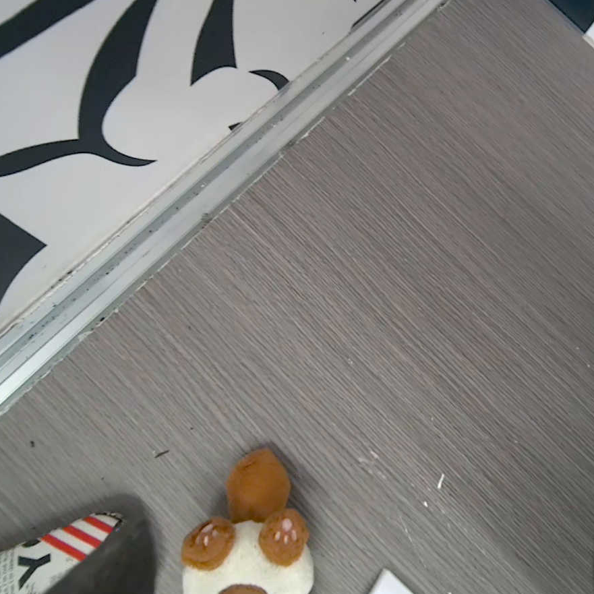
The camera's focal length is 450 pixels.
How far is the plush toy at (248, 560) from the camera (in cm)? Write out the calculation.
Physical span: about 7.4 cm
Edges: (181, 557), (312, 564)
Span in pixels = sqrt((312 - 181)^2 + (564 - 557)^2) = 131 px
Distance from the camera = focal length * physical span / span in pixels = 450 * 7.4 / 131 = 25.4 cm
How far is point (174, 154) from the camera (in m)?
0.37
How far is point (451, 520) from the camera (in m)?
0.31
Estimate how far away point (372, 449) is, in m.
0.32
